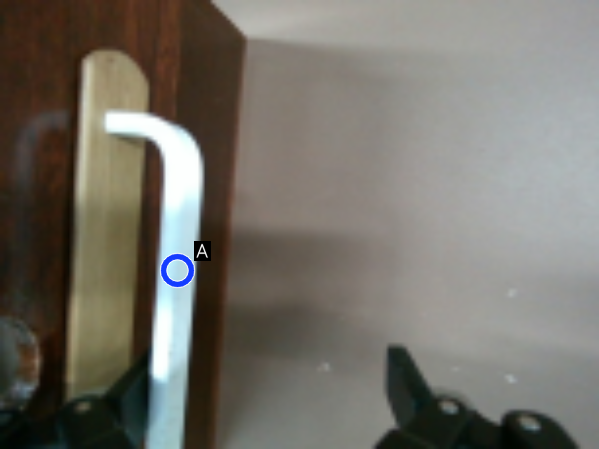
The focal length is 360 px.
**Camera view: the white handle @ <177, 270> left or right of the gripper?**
I'd say left.

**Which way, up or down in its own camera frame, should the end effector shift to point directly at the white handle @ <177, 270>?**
Go up.

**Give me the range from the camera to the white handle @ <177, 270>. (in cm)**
Roughly 11.8 cm from the viewpoint.

